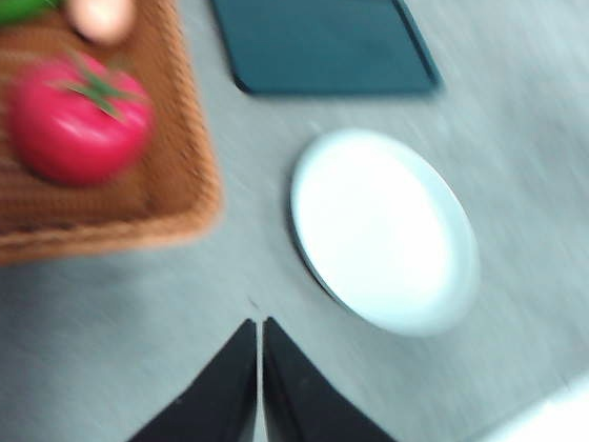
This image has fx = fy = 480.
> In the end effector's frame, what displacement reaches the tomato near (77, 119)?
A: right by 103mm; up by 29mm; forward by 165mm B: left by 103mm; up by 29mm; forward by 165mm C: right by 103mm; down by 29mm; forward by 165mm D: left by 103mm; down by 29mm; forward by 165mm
B
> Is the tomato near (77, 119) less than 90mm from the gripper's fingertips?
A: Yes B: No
B
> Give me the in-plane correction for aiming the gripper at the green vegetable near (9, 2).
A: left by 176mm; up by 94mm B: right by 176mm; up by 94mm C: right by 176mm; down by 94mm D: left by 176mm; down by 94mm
A
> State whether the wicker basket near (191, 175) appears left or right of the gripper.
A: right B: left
B
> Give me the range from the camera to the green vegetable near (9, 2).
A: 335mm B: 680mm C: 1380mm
A
